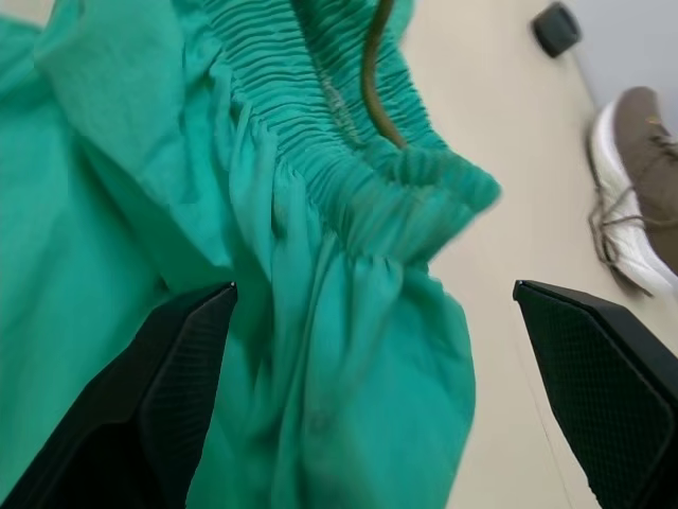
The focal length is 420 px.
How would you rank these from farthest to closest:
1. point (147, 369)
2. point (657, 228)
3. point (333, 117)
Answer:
1. point (657, 228)
2. point (333, 117)
3. point (147, 369)

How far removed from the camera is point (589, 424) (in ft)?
0.242

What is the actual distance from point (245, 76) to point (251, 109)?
16 millimetres

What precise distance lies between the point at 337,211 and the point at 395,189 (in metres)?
0.019

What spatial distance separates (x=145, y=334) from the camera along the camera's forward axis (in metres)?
0.072

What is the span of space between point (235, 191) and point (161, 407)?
69 mm

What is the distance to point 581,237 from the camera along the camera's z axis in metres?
0.453

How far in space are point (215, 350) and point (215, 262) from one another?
34mm

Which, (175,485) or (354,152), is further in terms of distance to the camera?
(354,152)

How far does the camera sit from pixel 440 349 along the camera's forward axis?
0.124 m

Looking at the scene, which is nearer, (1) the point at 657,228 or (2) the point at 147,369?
(2) the point at 147,369

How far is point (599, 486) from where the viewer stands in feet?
0.234

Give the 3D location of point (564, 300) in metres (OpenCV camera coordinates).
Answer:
(0.047, 0.009, 0.085)

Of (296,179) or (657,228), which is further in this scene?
(657,228)

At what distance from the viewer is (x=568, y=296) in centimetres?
8.5

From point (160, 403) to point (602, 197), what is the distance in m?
0.572

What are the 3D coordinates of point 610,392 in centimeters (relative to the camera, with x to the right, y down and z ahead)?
(4.6, 2.3, 6.8)

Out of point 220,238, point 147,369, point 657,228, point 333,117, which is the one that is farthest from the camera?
point 657,228

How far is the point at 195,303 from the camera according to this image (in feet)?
0.267

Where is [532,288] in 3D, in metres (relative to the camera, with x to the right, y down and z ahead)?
(0.048, 0.008, 0.100)

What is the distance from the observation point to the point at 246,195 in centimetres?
11.9

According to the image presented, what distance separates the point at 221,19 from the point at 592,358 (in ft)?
0.481

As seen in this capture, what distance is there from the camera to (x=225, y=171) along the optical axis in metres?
0.122
